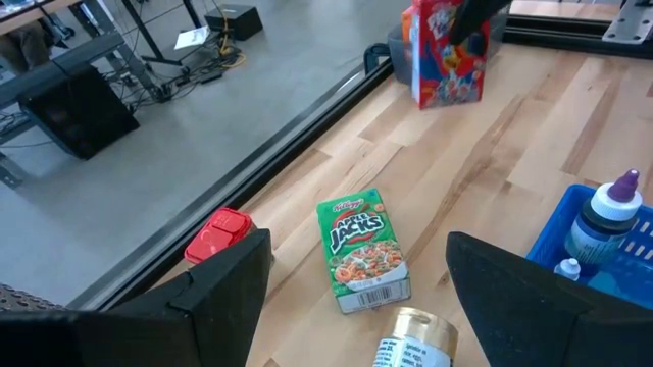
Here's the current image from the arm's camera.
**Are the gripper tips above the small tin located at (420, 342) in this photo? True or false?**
true

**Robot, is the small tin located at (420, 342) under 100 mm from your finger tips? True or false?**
false

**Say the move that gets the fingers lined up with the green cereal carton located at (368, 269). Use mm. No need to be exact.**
right: 28 / down: 131

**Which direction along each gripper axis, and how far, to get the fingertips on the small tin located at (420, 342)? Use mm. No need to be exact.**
right: 60 / down: 144 / forward: 100

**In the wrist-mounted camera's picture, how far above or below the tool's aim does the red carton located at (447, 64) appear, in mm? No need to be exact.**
up: 57

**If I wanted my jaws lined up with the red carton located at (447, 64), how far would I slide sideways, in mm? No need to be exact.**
right: 114

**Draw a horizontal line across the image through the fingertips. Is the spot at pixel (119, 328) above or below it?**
below

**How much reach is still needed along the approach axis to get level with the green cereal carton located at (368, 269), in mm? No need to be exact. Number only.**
177

